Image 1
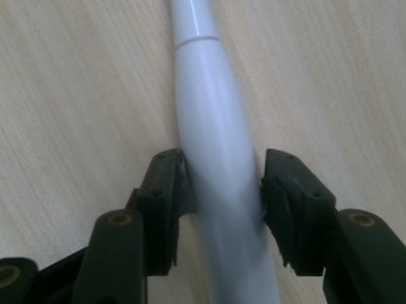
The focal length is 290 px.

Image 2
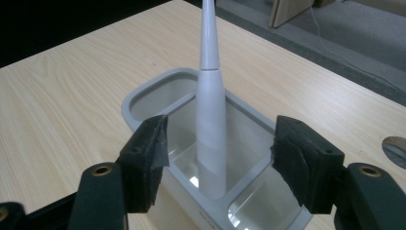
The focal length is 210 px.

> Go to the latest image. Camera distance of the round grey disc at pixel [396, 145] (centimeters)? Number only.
28
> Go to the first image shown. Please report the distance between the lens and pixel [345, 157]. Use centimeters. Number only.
12
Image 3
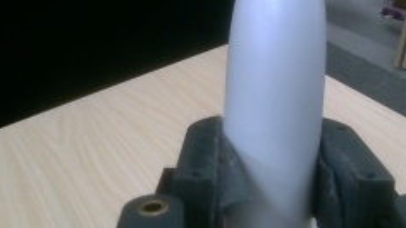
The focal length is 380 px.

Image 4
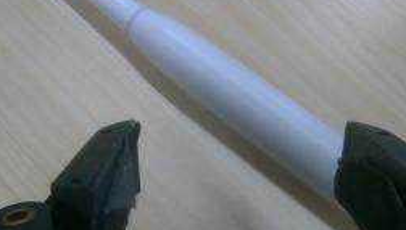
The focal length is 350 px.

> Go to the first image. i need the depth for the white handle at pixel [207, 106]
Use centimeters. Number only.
9
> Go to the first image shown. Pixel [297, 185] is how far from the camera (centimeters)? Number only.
8
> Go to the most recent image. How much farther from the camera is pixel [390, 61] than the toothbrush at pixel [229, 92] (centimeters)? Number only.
4
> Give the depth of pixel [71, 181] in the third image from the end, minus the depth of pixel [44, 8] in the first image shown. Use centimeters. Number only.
13
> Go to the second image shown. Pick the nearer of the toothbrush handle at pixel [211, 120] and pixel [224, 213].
pixel [224, 213]
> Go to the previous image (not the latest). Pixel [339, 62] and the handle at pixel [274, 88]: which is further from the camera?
pixel [339, 62]
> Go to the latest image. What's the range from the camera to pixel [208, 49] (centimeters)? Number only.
15
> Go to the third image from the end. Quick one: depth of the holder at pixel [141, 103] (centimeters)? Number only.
18
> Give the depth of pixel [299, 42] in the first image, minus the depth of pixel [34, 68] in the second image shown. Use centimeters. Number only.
-25
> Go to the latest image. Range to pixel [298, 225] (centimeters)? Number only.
15
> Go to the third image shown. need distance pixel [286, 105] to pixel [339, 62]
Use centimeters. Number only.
174
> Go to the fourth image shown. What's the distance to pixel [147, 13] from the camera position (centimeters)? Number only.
16
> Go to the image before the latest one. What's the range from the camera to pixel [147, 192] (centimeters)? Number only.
38
